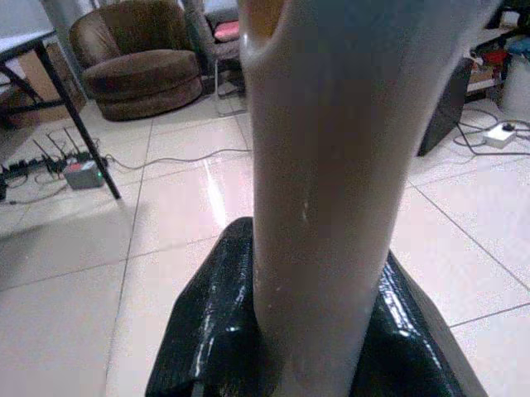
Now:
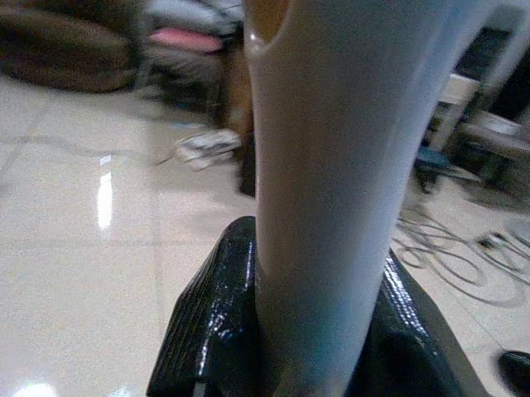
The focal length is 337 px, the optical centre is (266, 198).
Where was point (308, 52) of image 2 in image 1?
on the gripper
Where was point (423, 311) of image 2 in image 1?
on the gripper
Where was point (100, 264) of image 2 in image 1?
hidden
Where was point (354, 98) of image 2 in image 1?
on the gripper
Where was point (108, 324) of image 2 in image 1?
hidden
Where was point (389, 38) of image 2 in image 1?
on the gripper
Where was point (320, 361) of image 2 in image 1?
moved
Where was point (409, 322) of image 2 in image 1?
on the gripper
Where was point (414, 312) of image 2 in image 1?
on the gripper
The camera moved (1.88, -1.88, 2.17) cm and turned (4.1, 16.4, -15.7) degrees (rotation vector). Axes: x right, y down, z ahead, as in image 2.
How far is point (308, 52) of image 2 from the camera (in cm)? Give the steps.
Match in image 1: it moves with the camera, so can't triangulate
Depth: about 5.4 cm
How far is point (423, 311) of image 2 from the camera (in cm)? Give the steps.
Match in image 1: it moves with the camera, so can't triangulate
Depth: about 5.9 cm
